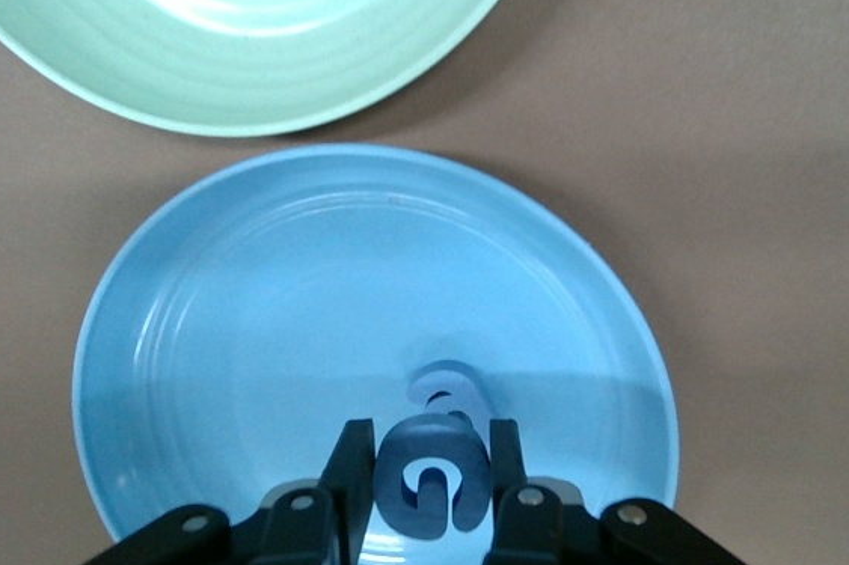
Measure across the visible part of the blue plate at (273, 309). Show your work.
True size ≈ 19.0 cm
Opposite edges: (78, 349), (643, 318)
Size in the image = sqrt((643 - 78)^2 + (349 - 318)^2) = 566 px
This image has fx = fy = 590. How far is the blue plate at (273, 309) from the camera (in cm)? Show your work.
Distance from the camera = focal length * true size / size in the image = 590 * 19.0 / 566 = 19.8 cm
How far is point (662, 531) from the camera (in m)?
0.103
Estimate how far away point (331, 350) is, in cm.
21.7
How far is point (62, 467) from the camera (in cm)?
24.6
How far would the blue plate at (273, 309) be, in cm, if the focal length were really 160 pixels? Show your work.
Distance from the camera = focal length * true size / size in the image = 160 * 19.0 / 566 = 5.4 cm
